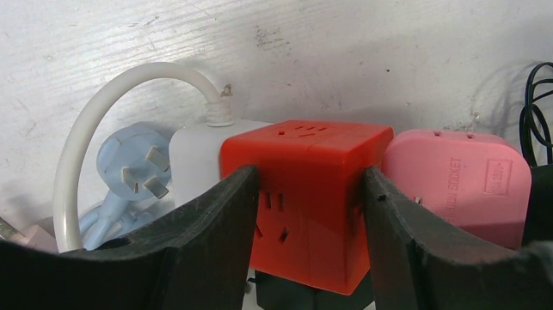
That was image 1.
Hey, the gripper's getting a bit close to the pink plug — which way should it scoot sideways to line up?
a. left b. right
b
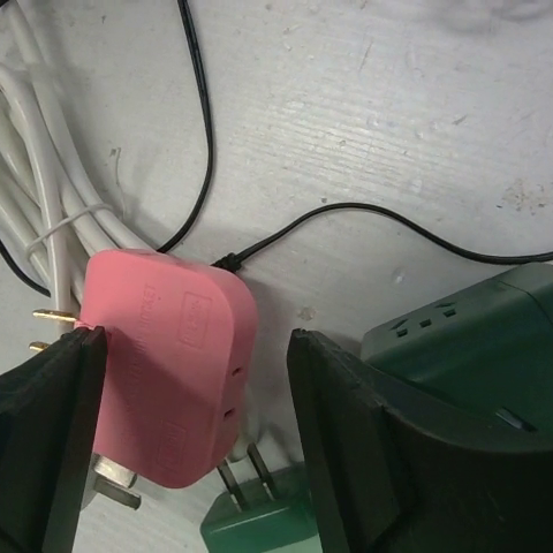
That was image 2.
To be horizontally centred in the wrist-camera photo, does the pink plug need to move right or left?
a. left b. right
b
